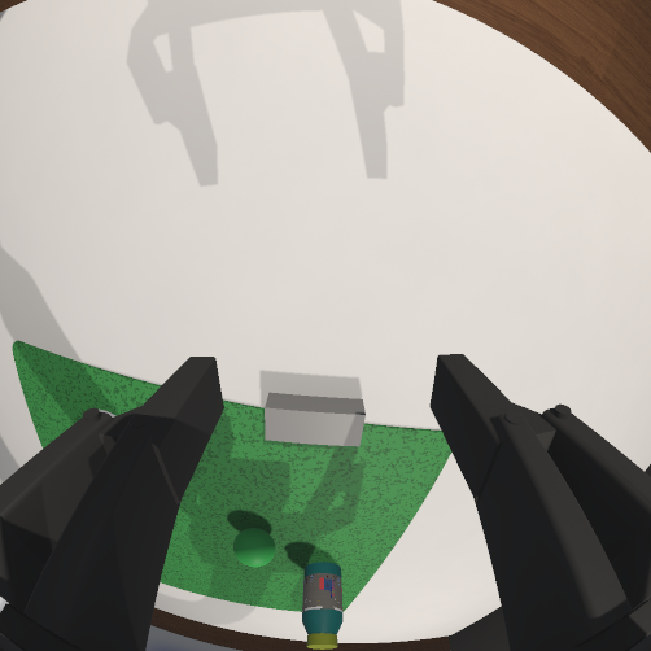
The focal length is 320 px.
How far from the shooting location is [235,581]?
316mm

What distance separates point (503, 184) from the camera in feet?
0.514

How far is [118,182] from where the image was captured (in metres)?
0.154

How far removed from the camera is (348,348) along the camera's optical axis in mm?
193

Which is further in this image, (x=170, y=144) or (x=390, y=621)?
(x=390, y=621)

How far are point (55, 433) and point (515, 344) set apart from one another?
416mm

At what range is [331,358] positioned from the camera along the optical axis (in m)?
0.196

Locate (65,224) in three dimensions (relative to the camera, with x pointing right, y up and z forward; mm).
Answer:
(-179, 68, 161)

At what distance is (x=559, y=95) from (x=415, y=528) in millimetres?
383

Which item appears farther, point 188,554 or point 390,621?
point 390,621

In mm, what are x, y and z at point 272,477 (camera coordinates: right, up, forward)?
(-41, -121, 232)

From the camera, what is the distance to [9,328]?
189mm

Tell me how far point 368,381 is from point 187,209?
15.3 cm

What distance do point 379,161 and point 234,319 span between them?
0.123m

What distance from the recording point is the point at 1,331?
7.48 inches

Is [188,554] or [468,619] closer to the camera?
[188,554]

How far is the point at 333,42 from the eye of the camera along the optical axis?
0.128m
